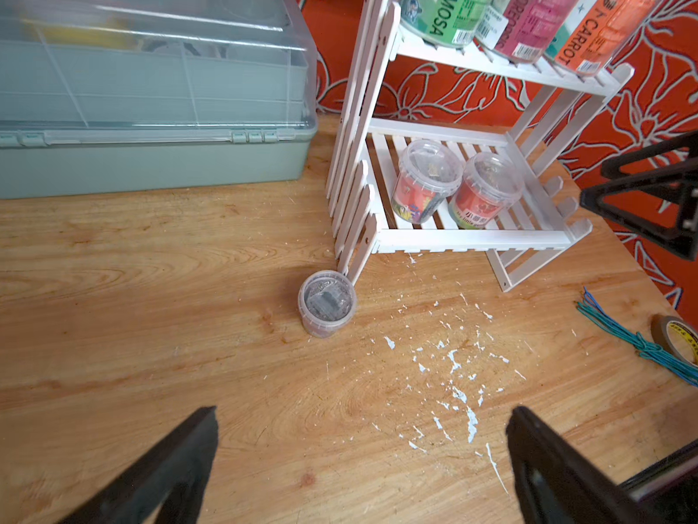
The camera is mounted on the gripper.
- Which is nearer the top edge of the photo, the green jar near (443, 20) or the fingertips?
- The green jar near (443, 20)
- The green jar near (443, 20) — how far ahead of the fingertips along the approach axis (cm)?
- About 24.2 cm
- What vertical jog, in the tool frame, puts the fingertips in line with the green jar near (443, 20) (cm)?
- 14.0 cm up
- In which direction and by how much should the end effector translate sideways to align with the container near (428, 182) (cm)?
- 7.0 cm right
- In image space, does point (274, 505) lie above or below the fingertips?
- Below
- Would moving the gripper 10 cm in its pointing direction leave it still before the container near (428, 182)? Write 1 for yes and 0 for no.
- 1
